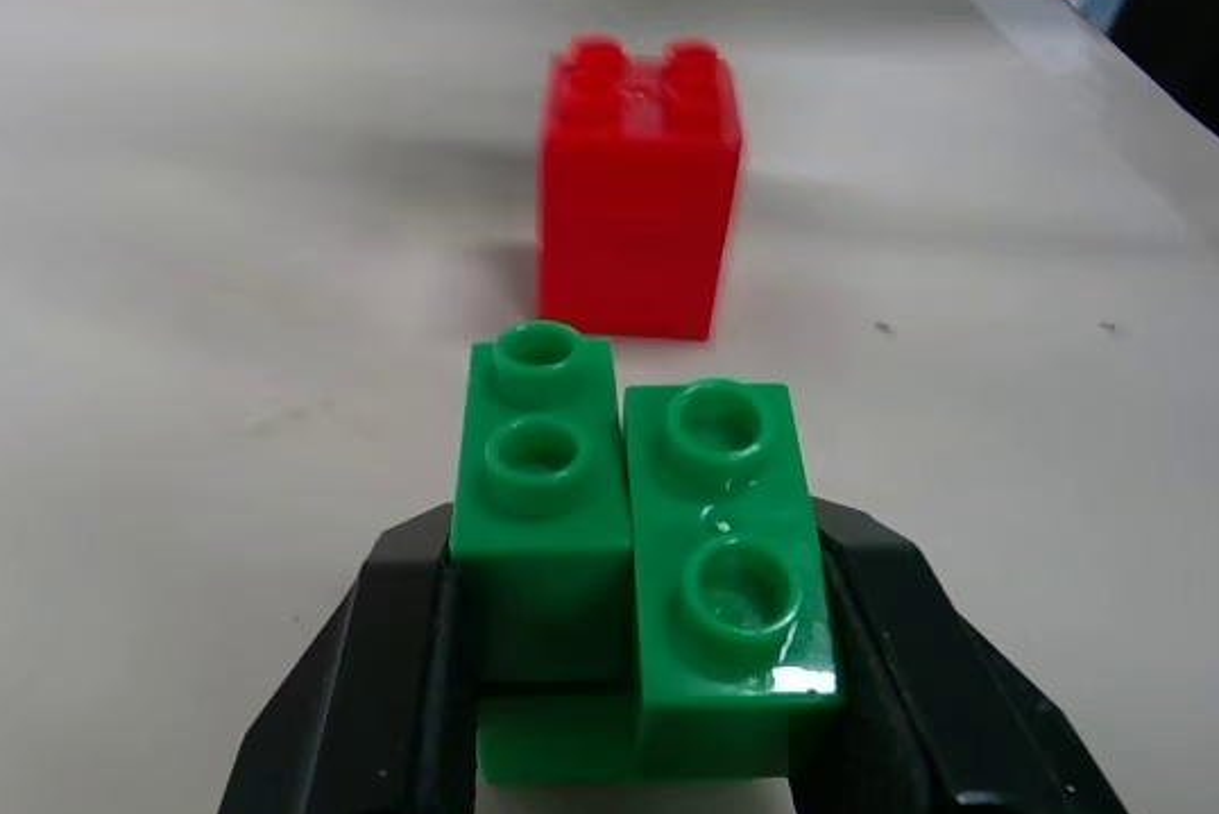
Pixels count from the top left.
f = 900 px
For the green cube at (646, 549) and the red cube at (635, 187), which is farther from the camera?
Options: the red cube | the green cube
the red cube
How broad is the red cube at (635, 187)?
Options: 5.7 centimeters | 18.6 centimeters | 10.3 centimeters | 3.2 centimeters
3.2 centimeters
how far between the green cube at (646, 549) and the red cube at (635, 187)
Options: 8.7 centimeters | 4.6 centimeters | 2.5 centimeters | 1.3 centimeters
8.7 centimeters
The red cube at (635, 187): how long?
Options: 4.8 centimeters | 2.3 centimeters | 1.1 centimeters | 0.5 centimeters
4.8 centimeters
